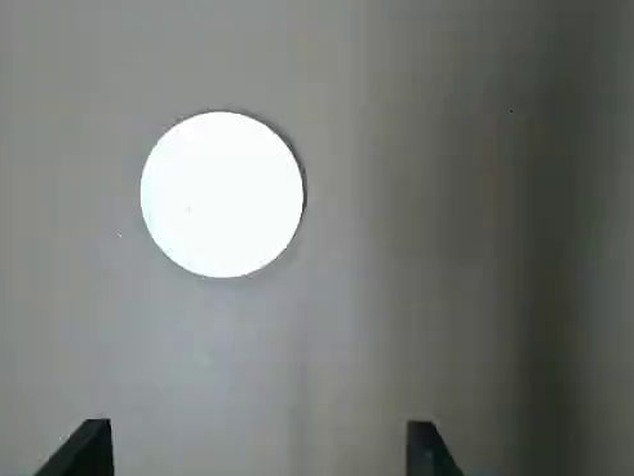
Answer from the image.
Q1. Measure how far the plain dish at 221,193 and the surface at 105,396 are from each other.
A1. 292 millimeters

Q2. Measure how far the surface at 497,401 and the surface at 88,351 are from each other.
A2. 504 millimeters

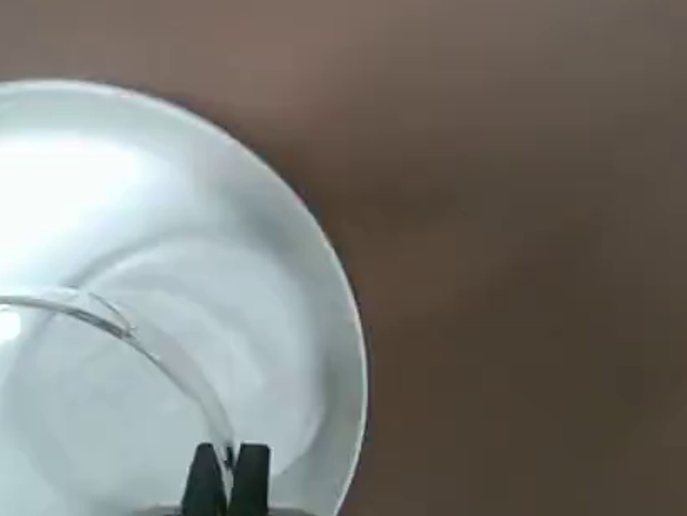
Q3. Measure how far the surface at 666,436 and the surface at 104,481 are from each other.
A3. 192 millimeters

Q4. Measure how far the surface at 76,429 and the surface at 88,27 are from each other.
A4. 121 millimeters

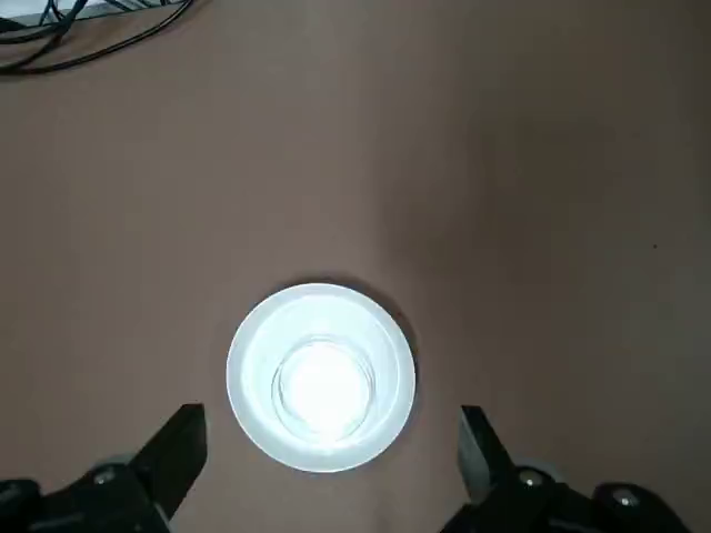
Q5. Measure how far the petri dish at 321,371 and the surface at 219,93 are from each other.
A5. 299 millimeters

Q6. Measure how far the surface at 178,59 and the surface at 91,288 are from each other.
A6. 255 millimeters

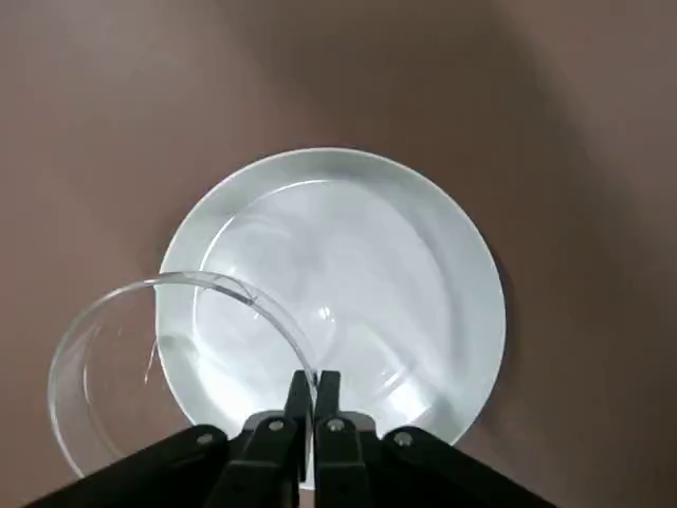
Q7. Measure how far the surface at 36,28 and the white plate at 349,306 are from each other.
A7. 232 millimeters

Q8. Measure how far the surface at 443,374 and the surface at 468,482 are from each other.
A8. 145 millimeters

